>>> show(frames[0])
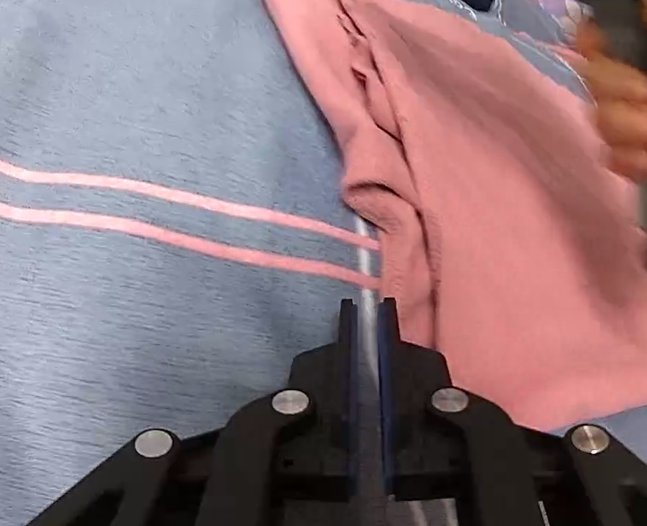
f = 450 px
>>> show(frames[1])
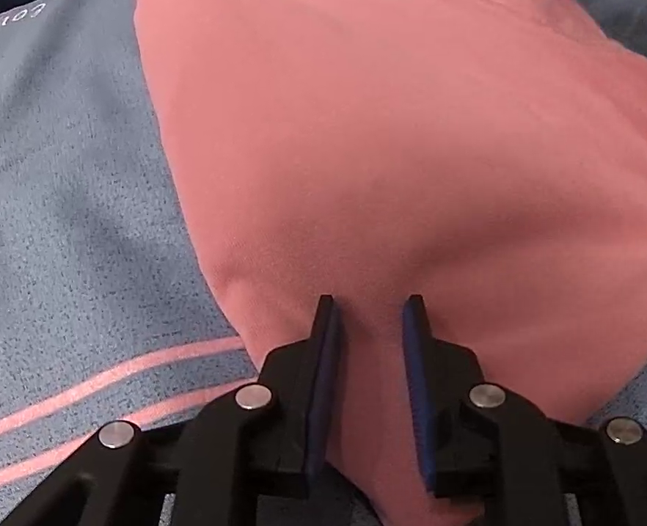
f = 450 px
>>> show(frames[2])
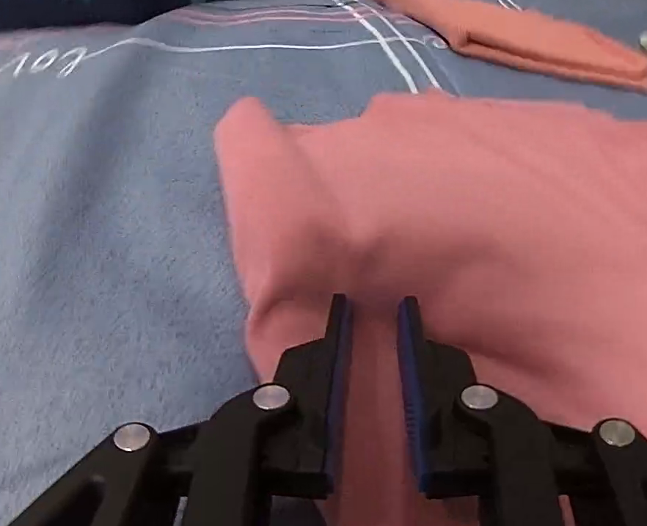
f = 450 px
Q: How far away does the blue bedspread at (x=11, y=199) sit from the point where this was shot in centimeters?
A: Around 12.4 cm.
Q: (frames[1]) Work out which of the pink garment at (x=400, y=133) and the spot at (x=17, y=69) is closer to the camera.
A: The pink garment at (x=400, y=133).
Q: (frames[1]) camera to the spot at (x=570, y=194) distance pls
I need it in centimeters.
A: Around 12.5 cm.
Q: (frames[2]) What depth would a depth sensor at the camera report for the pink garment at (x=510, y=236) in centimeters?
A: Around 12.8 cm.
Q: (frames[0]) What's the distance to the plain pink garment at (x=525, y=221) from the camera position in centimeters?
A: Around 18.9 cm.
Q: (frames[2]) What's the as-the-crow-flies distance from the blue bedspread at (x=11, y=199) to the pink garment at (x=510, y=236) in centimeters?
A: Around 16.2 cm.
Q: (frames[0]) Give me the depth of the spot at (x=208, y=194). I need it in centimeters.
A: Around 13.3 cm.
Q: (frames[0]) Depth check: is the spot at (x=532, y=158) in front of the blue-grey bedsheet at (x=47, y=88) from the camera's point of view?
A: Nope.
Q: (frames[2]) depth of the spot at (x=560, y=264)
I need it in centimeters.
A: Around 12.6 cm.
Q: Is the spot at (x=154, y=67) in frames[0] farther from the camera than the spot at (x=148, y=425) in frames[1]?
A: Yep.
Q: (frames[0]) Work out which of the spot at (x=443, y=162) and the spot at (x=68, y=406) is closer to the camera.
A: The spot at (x=68, y=406).
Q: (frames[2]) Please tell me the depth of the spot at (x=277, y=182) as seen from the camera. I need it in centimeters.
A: Around 12.3 cm.
